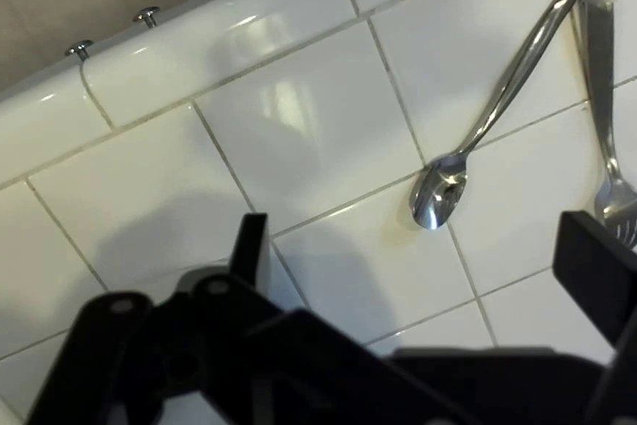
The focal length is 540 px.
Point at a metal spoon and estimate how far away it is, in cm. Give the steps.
Pixel: (440, 186)
Edge pixels: (419, 224), (536, 22)
Apparent size = √((536 - 419)² + (224 - 22)²) = 233 px
Physical size ≈ 14.3 cm
Distance = focal length · physical size / apparent size = 540 · 14.3 / 233 = 33.1 cm
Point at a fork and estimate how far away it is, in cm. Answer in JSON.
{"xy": [622, 206], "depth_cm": 35.9}
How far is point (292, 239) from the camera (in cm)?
35.9
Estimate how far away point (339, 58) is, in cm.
31.5
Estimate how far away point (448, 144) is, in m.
0.34
